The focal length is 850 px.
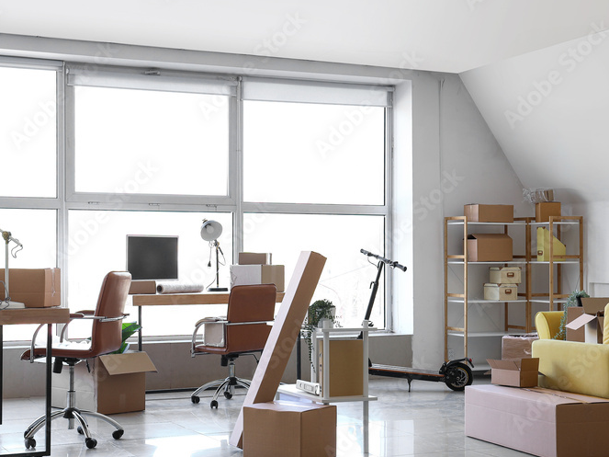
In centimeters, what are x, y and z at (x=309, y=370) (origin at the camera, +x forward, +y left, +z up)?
(778, -4, -131)

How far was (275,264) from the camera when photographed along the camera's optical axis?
7.76 m

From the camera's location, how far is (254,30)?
21.9 ft

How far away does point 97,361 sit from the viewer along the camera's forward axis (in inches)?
232

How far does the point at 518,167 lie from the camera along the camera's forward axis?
28.4 feet

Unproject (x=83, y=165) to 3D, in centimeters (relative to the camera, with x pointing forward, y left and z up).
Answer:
(730, 190, 54)

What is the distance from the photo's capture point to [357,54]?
294 inches

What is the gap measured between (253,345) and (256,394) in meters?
1.49

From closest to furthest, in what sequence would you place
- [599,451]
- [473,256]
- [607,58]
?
[599,451], [607,58], [473,256]

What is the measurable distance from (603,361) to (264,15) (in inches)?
134

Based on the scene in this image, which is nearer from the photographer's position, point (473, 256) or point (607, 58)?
point (607, 58)

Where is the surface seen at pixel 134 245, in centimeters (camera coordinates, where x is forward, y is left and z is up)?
(692, 139, -14)

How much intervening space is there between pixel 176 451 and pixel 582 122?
4730mm

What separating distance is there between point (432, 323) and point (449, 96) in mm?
2251

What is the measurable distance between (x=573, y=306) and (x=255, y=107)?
357 centimetres

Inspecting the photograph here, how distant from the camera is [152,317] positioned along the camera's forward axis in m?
7.51

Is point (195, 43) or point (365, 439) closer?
point (365, 439)

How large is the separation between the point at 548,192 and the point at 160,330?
3950 mm

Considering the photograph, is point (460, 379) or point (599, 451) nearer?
point (599, 451)

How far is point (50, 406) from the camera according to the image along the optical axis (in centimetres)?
447

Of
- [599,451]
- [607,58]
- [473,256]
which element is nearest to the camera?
[599,451]

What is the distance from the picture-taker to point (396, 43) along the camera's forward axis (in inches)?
277

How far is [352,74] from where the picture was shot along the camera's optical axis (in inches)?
314
